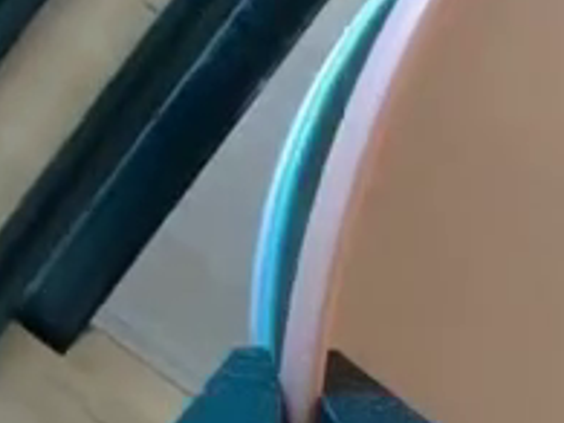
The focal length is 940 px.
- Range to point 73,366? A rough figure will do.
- 0.32 meters
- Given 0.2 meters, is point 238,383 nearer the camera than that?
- Yes
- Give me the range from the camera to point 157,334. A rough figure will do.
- 0.18 meters
